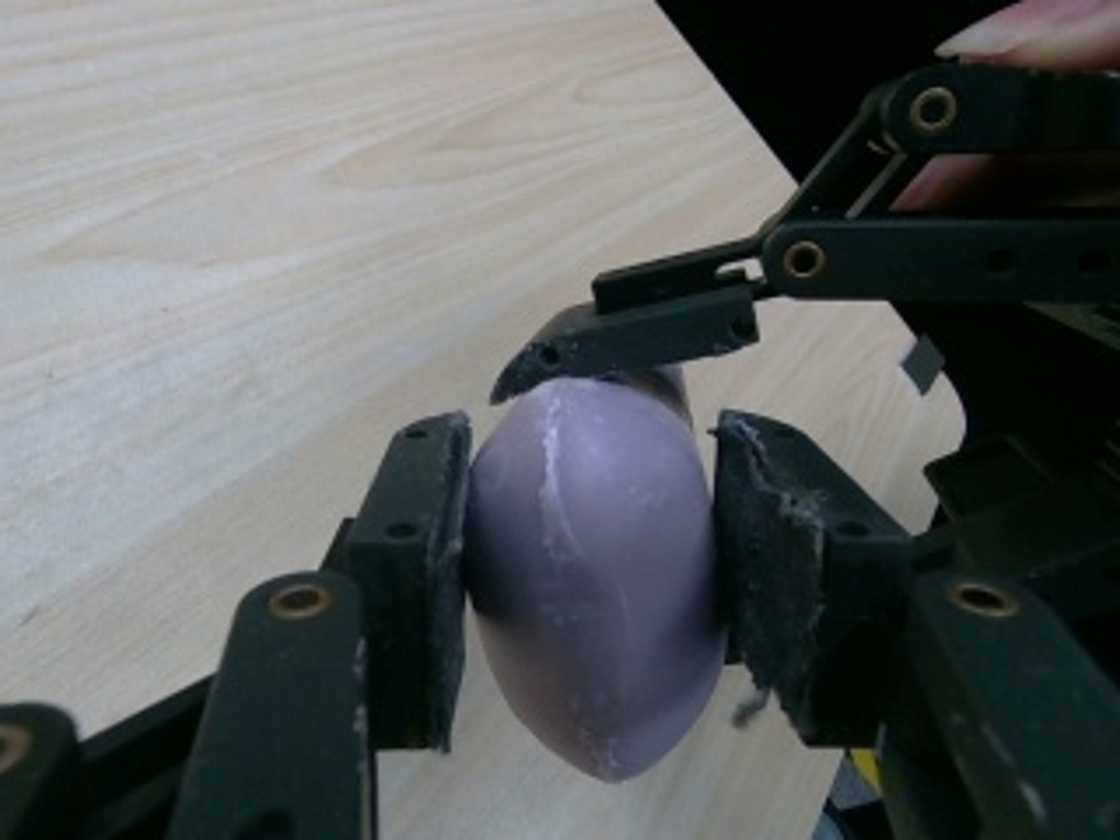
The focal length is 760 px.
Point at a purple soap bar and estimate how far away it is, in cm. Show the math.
Location: (596, 579)
Edges: (569, 369), (616, 783)
Apparent size = √((616 - 569)² + (783 - 369)²) = 417 px
Physical size ≈ 4.9 cm
Depth = focal length × physical size / apparent size = 760 × 4.9 / 417 = 8.9 cm
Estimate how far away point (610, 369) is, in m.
0.109
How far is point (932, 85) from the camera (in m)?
0.097
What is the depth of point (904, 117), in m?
0.099
